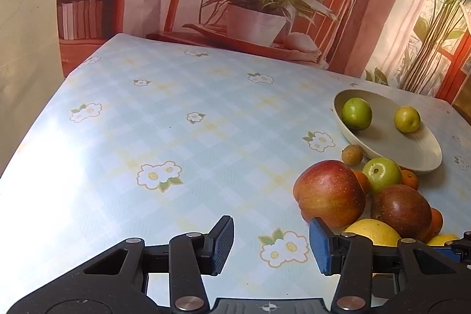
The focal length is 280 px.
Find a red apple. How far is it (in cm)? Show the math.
Pixel: (327, 191)
Edge pixels: (301, 215), (356, 177)
Span in pixels = √((356 - 301)² + (215 - 177)²) = 67 px
Actual span ≈ 6.0 cm
Distance = focal length · actual span / span in pixels = 280 · 6.0 / 67 = 25.1 cm
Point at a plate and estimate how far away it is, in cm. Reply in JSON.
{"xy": [417, 152], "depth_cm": 40.7}
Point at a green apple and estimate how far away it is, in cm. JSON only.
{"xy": [382, 173], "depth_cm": 29.2}
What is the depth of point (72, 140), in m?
0.260
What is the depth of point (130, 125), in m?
0.302
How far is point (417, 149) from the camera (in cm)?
41.4
